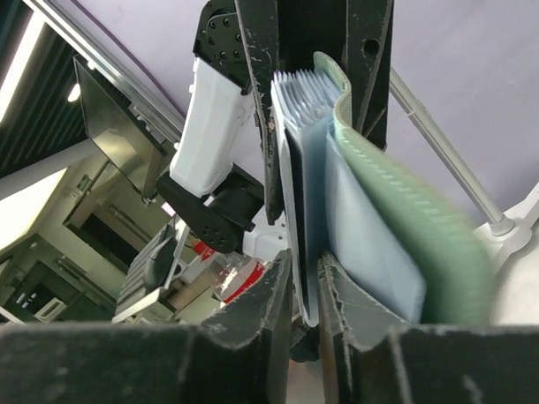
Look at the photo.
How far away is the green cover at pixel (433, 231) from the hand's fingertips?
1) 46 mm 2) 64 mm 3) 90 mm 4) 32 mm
2) 64 mm
